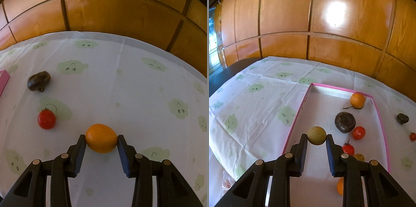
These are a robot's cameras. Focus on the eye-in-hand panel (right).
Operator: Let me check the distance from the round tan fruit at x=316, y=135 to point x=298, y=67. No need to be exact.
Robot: roughly 37cm
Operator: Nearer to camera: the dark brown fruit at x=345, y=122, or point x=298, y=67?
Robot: The dark brown fruit at x=345, y=122 is nearer the lens.
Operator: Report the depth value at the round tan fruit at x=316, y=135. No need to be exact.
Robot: Looks like 10cm.
